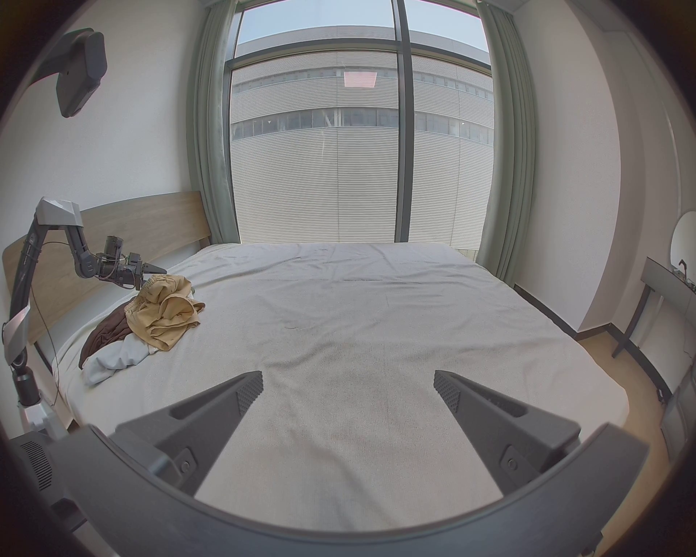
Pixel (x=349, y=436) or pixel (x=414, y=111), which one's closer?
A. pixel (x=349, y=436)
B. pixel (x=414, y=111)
A
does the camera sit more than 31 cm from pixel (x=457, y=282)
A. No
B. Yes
B
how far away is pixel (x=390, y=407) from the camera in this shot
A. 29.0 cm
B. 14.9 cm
A
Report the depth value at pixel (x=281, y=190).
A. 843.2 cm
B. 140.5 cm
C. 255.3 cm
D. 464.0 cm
B
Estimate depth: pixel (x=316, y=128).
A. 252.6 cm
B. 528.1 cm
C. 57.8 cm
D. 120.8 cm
D
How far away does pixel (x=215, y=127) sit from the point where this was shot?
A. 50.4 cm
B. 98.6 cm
B
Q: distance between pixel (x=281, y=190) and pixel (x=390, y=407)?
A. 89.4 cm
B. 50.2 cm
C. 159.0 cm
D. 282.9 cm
C
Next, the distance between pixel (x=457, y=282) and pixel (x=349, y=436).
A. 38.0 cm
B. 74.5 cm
B
